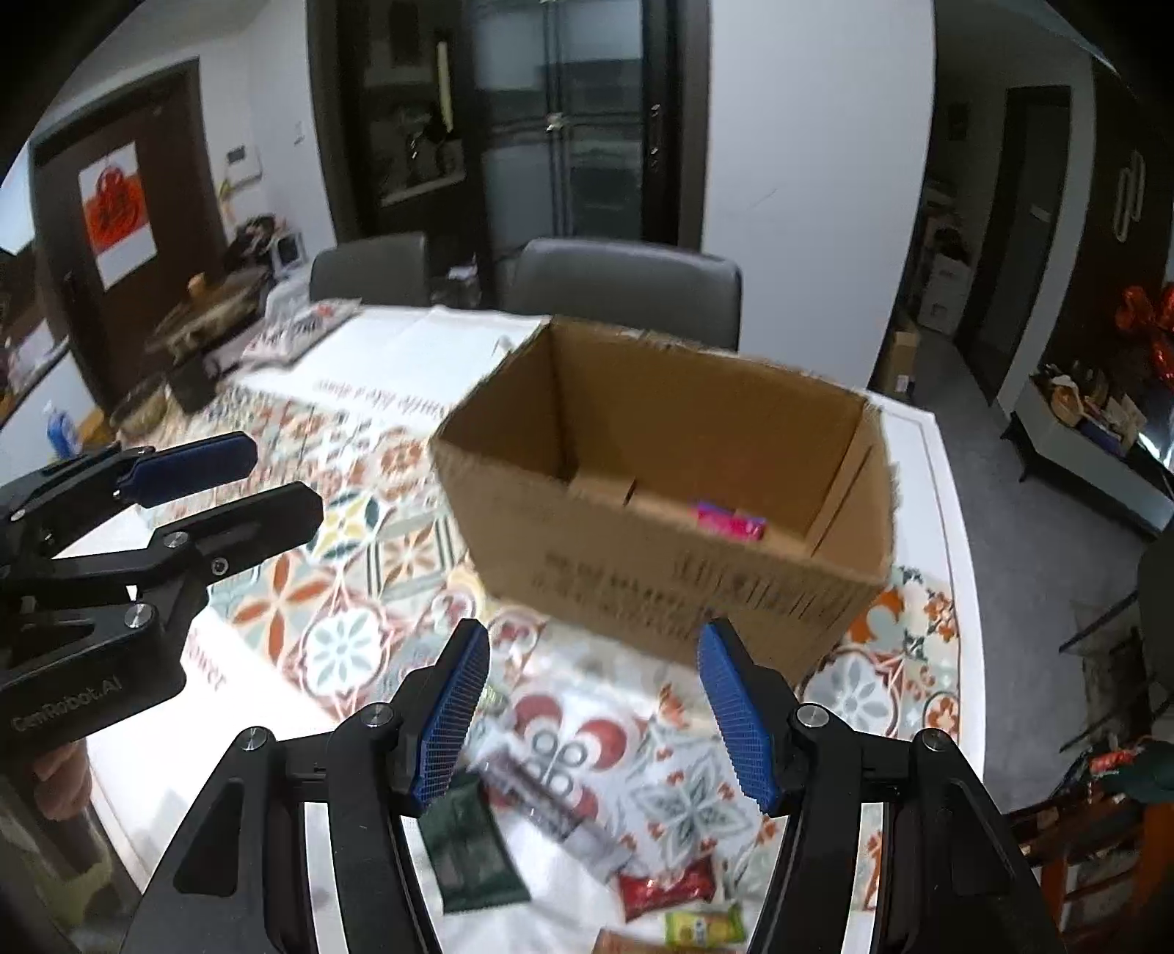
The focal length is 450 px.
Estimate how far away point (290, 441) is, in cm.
47.9
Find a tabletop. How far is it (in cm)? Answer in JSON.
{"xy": [918, 470], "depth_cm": 41.9}
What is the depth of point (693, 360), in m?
0.28
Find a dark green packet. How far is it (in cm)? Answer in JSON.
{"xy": [470, 845], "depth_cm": 20.1}
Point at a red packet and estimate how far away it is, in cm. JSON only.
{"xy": [662, 891], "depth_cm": 17.7}
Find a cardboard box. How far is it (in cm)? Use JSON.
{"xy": [661, 544], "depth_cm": 19.4}
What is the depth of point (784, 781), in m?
0.07
